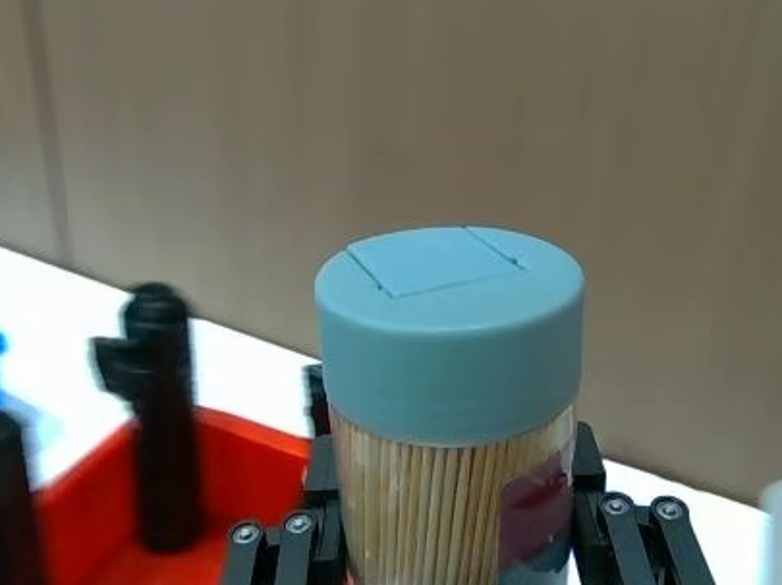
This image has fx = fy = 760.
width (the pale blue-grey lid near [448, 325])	4.1cm
